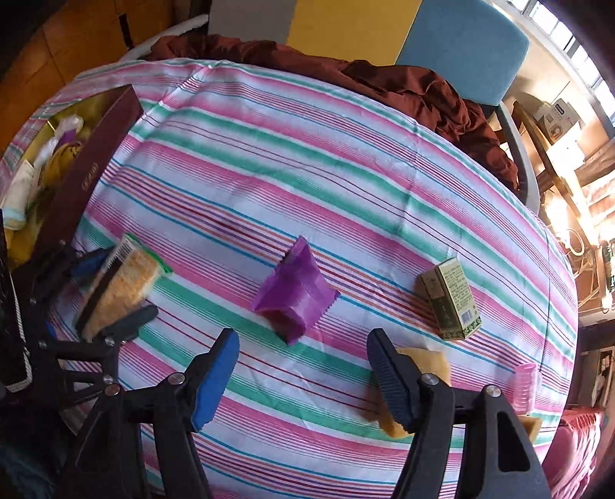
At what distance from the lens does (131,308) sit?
147mm

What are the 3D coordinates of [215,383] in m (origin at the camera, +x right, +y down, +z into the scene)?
(-0.036, 0.047, 0.084)

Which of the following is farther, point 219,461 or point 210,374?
point 219,461

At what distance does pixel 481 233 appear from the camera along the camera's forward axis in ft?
0.760

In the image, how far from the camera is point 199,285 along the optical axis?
0.176m

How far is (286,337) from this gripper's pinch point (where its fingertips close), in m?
0.050

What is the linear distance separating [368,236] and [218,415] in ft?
0.654

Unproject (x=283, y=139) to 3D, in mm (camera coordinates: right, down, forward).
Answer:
(-21, -139, 227)

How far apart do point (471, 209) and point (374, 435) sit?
28.0 cm

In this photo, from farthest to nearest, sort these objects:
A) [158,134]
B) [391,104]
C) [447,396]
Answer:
[391,104]
[158,134]
[447,396]

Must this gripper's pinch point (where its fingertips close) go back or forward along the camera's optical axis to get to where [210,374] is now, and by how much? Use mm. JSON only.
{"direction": "back", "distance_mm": 49}

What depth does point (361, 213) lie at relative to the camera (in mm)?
215

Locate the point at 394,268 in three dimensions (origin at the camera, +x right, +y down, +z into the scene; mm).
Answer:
(83, 1, 202)

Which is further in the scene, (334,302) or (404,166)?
(404,166)

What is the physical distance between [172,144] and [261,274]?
184 mm

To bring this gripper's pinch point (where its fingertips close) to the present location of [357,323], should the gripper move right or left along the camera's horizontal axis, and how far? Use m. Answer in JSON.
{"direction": "right", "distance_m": 0.044}

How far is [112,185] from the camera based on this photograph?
0.188m

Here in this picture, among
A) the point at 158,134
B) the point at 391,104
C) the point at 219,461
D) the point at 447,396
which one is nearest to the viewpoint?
the point at 447,396

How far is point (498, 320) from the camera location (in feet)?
0.671

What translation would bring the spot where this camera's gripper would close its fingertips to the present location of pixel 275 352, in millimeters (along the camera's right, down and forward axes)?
(-22, 27, 41)

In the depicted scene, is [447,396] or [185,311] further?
[185,311]

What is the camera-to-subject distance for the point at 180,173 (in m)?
0.200

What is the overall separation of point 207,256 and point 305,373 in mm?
122

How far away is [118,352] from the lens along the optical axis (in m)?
0.123

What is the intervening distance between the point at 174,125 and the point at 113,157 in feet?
0.295

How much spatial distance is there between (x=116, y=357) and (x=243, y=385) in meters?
0.098

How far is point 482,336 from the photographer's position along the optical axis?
196mm
